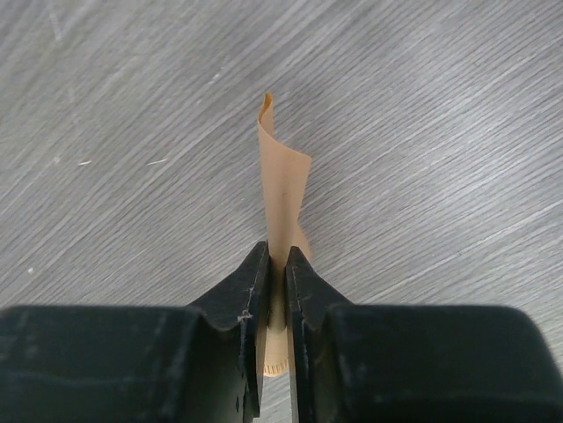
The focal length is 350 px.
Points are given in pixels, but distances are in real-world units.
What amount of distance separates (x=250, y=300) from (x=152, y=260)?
0.506 ft

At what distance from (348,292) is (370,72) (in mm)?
121

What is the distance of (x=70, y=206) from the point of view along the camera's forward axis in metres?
0.218

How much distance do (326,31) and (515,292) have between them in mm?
172

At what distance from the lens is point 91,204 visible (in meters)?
0.216

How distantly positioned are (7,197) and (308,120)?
203 mm

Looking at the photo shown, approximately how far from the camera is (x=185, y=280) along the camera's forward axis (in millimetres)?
220

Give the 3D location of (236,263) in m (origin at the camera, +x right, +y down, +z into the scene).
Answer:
(-0.029, 0.032, 0.211)

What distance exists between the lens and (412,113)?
0.171 meters

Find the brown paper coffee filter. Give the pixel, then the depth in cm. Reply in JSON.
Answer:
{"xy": [283, 195], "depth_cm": 10.7}

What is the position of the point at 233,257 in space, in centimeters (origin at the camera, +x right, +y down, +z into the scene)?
(-3.0, 2.8, 21.0)

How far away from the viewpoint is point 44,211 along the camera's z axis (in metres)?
0.223

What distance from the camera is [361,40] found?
166mm

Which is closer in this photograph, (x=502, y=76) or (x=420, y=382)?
(x=420, y=382)

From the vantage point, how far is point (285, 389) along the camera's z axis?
23.2 centimetres

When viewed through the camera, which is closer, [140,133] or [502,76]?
[502,76]

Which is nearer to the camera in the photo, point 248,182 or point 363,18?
point 363,18

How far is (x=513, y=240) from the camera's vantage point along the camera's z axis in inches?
7.11
